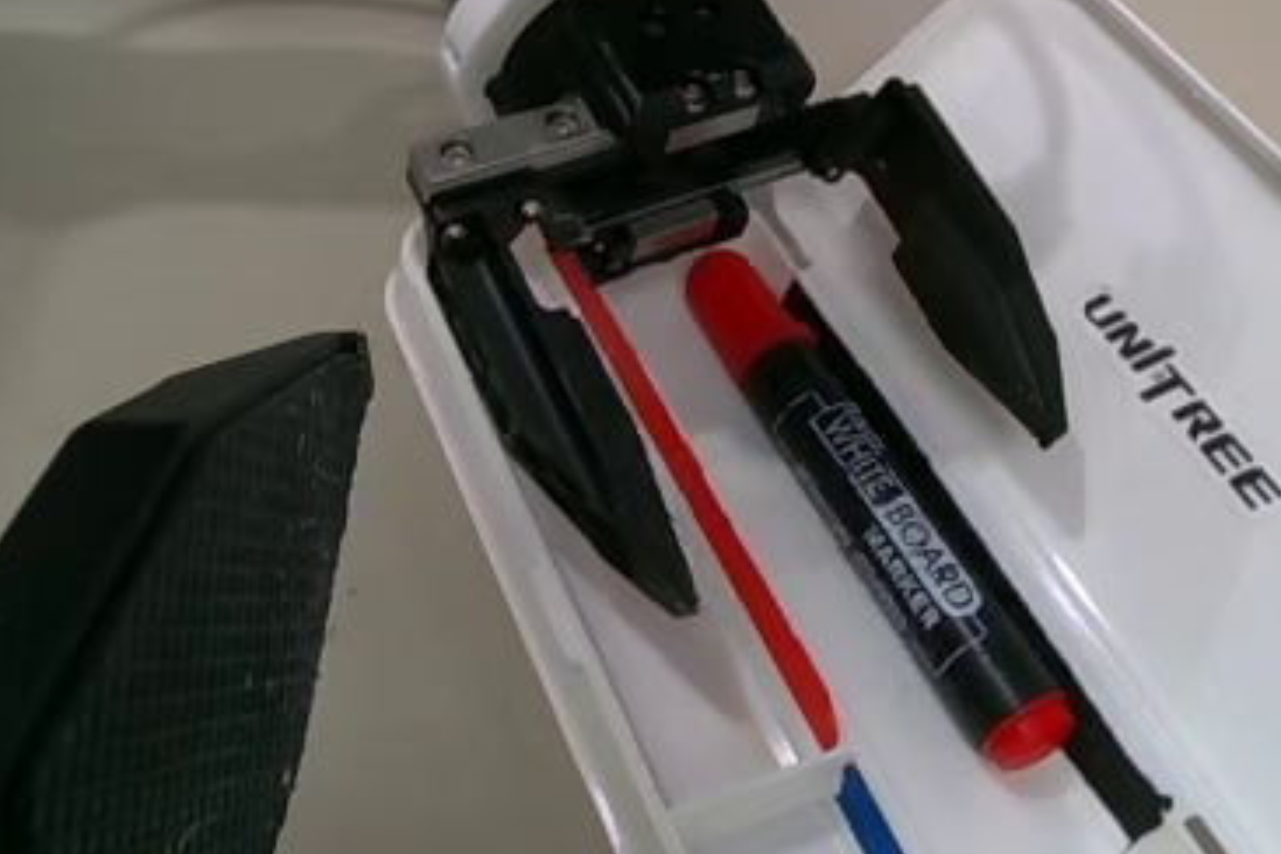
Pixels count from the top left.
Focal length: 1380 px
The real-world length of the red marker seen at <1009, 705> comes to approximately 117 millimetres.
A grasp on the red marker seen at <1009, 705> requires a jaw opening of about 17 millimetres.
Seen from the camera, the red marker seen at <1009, 705> lies at a depth of 239 millimetres.
Measured from the camera, the lid seen at <1181, 544> is 266 millimetres away.
